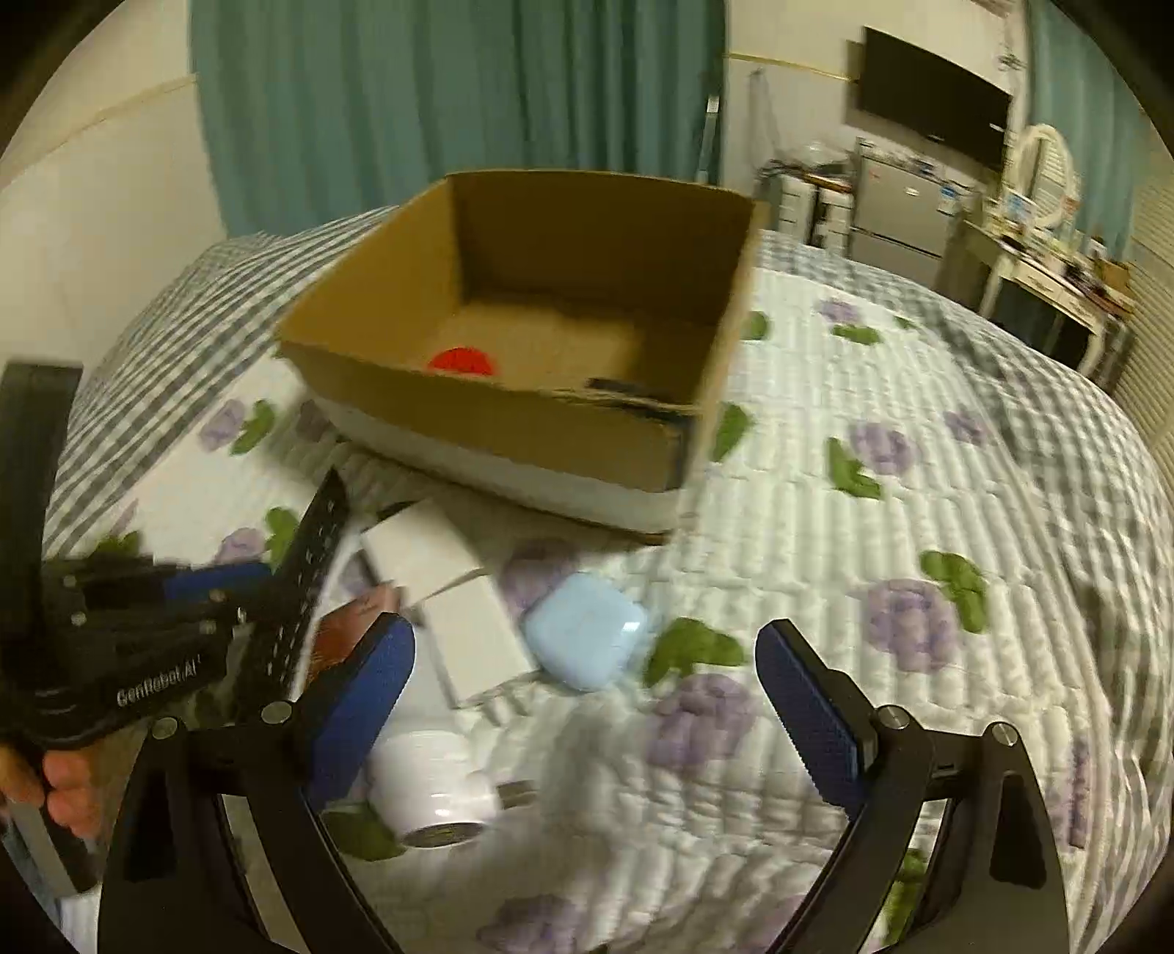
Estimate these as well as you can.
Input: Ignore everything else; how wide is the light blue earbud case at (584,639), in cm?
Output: Measured across, the light blue earbud case at (584,639) comes to 5.0 cm.
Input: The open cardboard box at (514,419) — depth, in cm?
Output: The open cardboard box at (514,419) has a depth from the camera of 16.7 cm.
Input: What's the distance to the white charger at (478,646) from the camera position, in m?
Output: The distance between the lens and the white charger at (478,646) is 0.191 m.
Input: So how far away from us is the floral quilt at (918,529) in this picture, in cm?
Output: Along the camera's viewing axis, the floral quilt at (918,529) is 17.9 cm out.
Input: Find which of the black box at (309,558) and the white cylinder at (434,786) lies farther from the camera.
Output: Between the white cylinder at (434,786) and the black box at (309,558), the one that lies farther from the camera is the black box.
